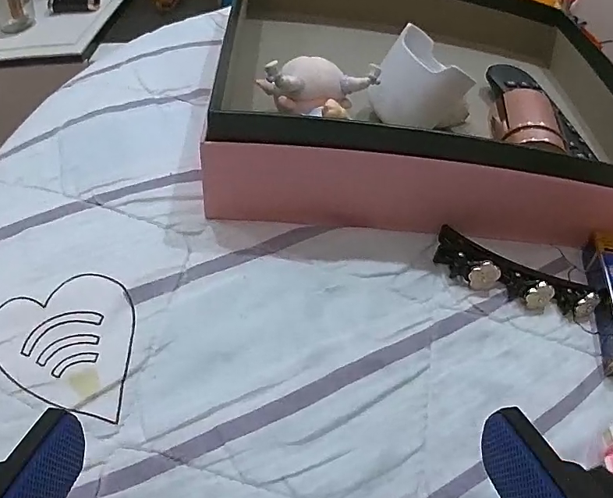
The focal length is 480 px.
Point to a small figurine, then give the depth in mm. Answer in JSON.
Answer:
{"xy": [314, 79], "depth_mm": 240}

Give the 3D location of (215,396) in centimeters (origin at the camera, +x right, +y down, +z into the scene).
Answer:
(-3.2, 5.3, 16.6)

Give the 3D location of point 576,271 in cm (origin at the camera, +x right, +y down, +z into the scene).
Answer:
(14.8, 1.0, 23.3)

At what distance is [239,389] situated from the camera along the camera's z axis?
0.554 feet

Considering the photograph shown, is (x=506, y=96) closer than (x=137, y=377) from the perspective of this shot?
No

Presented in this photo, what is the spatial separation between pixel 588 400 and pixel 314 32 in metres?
0.311

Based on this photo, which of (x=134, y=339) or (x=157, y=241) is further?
(x=157, y=241)

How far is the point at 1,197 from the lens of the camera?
0.211 m

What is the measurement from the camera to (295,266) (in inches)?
8.19

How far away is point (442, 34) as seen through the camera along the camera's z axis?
37.7cm

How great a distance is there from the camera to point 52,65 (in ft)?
2.752

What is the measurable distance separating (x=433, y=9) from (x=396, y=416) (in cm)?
33.5

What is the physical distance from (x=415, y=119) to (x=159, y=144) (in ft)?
0.461

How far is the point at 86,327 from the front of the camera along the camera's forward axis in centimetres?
17.4

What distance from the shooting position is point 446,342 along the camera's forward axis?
0.195 meters

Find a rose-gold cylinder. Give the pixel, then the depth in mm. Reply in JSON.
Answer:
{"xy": [524, 117], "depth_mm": 236}

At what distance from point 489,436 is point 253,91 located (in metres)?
0.242

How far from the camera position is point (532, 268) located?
21.7 centimetres

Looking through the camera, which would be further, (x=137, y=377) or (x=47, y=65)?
(x=47, y=65)

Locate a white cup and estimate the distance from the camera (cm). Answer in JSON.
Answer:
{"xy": [417, 87], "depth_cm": 24.3}
